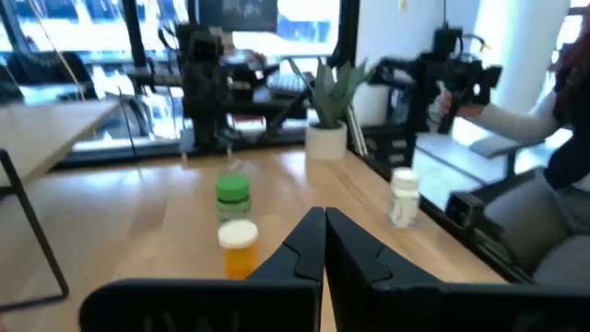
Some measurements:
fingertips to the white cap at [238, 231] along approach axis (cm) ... 20.9
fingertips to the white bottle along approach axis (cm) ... 31.2
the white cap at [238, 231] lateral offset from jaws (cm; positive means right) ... -8.1
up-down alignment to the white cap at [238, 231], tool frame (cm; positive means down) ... 13.4
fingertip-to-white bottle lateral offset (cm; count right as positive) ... 14.6
